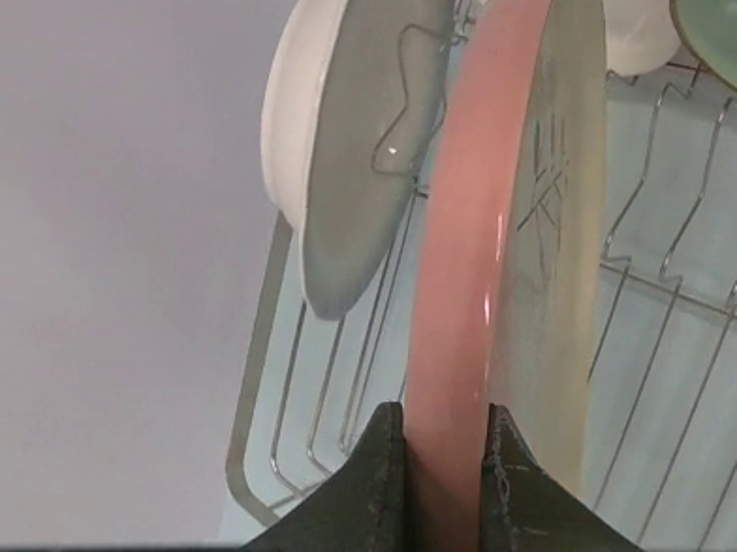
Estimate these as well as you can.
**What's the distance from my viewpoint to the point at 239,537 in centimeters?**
64.2cm.

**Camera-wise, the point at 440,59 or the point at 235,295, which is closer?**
The point at 440,59.

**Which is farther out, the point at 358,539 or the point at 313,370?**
The point at 313,370.

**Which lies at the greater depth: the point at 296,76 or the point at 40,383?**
The point at 40,383.

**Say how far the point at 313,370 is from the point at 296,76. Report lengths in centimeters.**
29.5cm.

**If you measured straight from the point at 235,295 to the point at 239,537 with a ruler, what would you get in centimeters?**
21.8cm.

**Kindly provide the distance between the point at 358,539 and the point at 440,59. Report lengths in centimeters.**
38.7cm.

